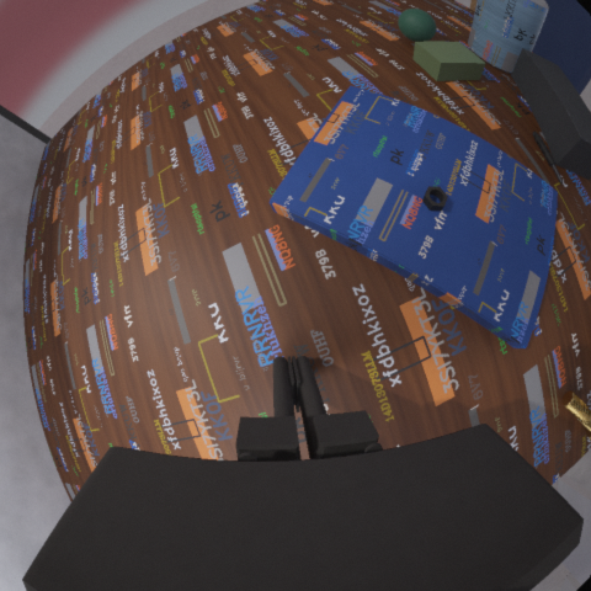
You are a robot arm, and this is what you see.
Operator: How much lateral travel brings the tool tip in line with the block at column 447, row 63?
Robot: right 141 millimeters
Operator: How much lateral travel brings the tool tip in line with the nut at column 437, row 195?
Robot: right 86 millimeters
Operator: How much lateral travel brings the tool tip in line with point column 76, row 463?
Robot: left 225 millimeters
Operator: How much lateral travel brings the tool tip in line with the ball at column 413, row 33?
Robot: right 134 millimeters
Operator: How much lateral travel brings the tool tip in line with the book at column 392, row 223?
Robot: right 56 millimeters
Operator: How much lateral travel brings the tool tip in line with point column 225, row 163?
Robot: left 46 millimeters
